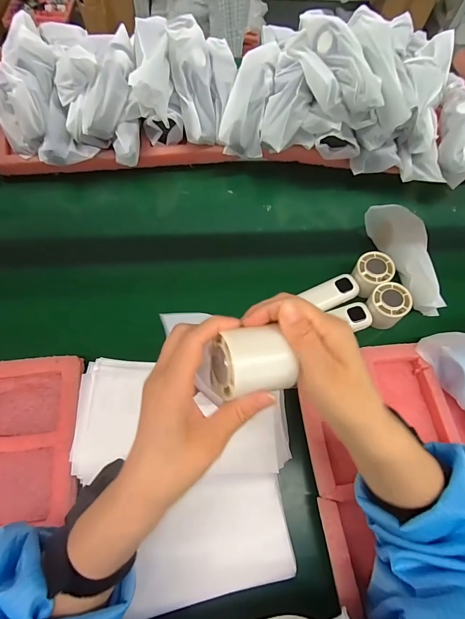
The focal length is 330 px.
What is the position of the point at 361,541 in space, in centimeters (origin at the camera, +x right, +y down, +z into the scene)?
(13.8, 24.8, 34.7)

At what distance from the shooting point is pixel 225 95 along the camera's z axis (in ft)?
1.897

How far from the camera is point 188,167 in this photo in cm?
62.8

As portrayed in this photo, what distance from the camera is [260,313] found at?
252mm

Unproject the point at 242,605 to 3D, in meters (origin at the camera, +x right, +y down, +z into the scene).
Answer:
(0.011, 0.313, 0.344)

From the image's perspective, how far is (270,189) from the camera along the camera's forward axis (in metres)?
0.695

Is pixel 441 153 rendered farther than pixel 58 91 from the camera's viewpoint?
Yes

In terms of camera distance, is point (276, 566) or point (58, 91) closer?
point (276, 566)

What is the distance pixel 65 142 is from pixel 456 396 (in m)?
0.711

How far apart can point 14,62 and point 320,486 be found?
77.5 centimetres

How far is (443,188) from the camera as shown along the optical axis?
62.4 cm

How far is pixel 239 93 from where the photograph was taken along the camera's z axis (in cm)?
56.4

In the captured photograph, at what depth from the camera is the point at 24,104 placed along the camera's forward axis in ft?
1.657

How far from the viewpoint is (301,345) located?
0.234 m

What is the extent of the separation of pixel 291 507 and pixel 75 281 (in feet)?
1.693

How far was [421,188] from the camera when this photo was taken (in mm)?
631

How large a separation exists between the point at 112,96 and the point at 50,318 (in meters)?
0.398

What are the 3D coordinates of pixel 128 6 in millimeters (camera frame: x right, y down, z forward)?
(-656, -1904, 2043)

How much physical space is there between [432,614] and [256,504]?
0.194 meters

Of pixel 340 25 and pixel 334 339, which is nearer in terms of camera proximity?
pixel 334 339

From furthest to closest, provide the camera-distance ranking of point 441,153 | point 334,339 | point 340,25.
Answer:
point 441,153 → point 340,25 → point 334,339

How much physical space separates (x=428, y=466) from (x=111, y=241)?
1.972ft

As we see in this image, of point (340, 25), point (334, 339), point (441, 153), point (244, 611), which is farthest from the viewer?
point (441, 153)
